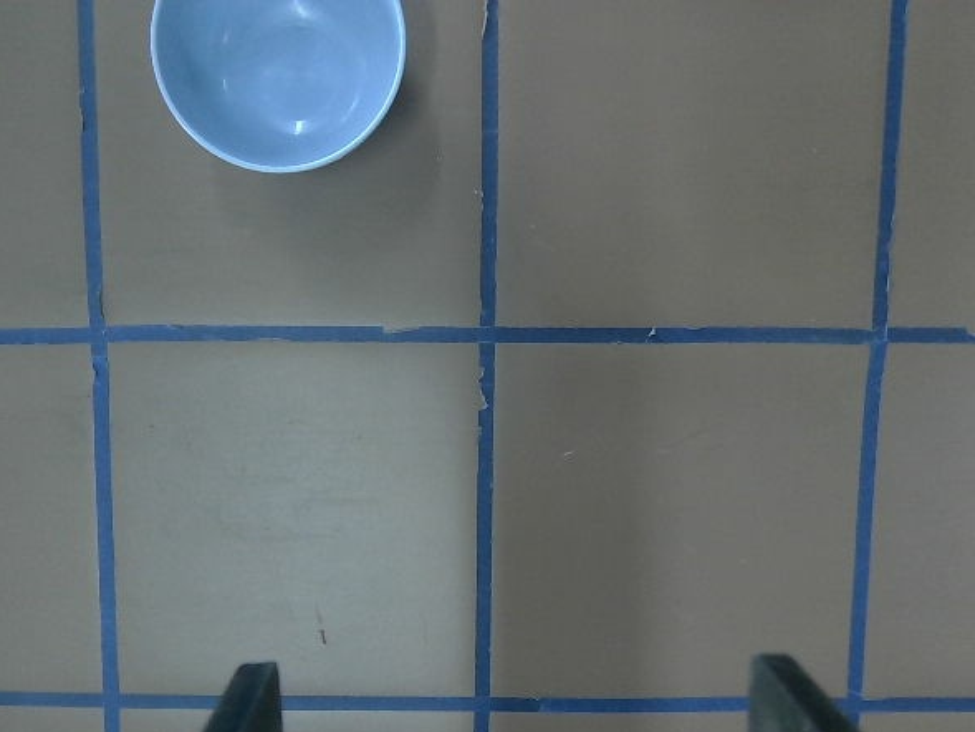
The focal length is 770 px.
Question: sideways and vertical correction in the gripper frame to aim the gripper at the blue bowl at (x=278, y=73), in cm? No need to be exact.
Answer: 12 cm to the left, 22 cm up.

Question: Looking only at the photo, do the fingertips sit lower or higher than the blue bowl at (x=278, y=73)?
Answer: Lower.

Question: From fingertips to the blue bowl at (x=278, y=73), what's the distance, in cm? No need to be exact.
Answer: 40 cm.

